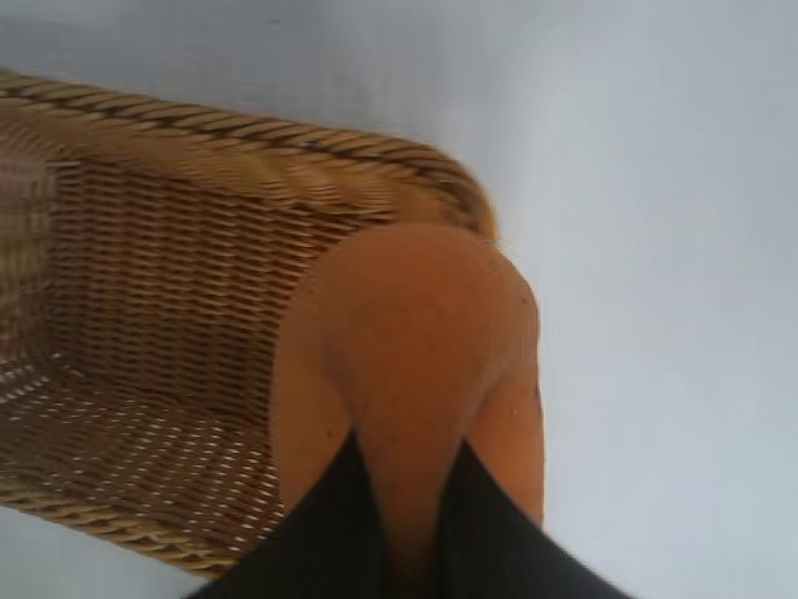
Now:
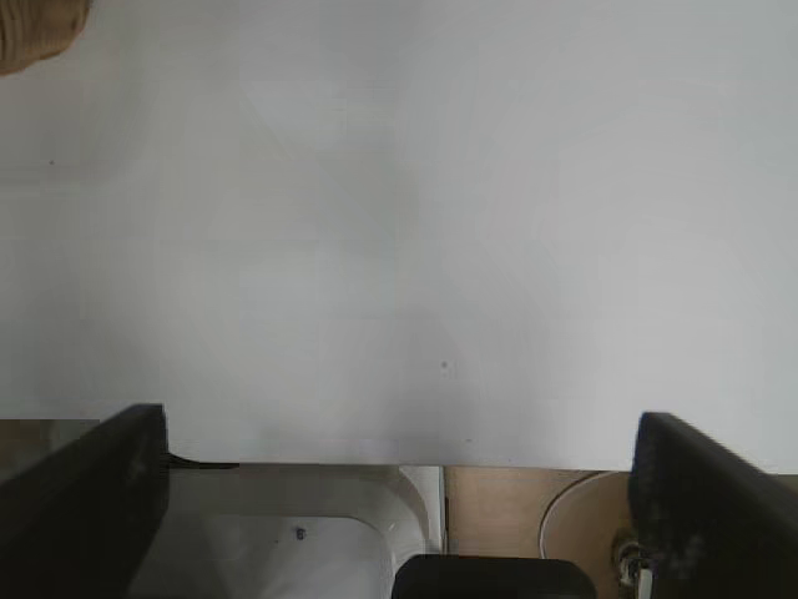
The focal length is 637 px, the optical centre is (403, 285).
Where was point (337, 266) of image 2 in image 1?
out of view
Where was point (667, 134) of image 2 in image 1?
out of view
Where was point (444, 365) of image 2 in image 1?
out of view
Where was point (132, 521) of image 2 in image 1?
on the gripper
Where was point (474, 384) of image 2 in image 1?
out of view
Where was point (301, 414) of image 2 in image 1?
out of view
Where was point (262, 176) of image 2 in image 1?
out of view
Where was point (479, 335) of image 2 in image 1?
out of view
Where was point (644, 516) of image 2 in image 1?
on the gripper
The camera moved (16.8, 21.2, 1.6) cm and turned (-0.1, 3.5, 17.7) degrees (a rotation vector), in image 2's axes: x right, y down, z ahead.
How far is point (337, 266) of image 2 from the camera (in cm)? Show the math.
Same point in image 1: out of view, so can't triangulate
Depth ≈ 31.9 cm
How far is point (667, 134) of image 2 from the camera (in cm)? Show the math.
Same point in image 1: out of view, so can't triangulate
Depth ≈ 29.5 cm
